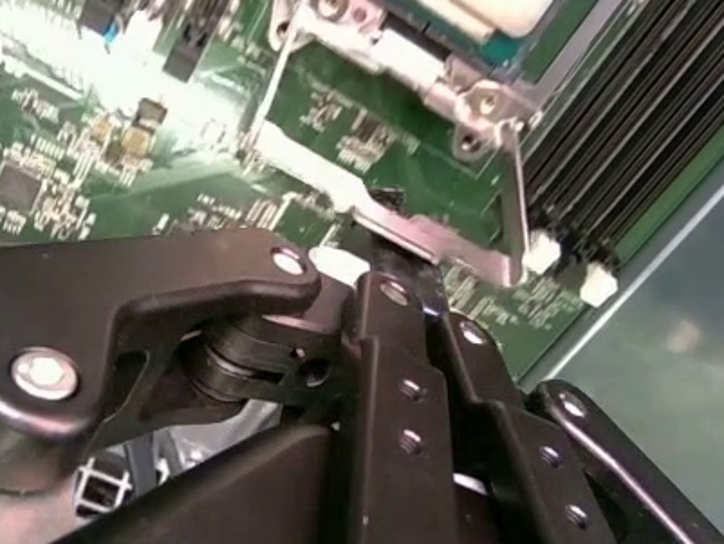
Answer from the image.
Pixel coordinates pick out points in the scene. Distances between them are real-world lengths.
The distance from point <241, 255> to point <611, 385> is 13.1 centimeters.
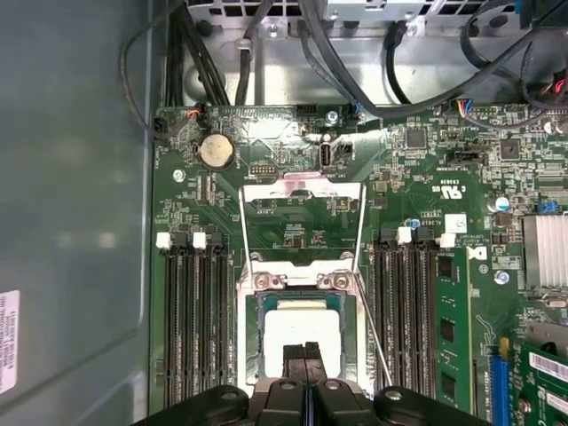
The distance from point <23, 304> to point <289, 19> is 21.7 centimeters.
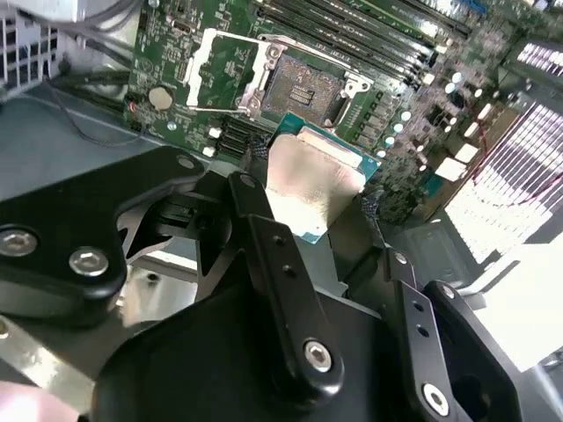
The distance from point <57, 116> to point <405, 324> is 32.7 centimeters.
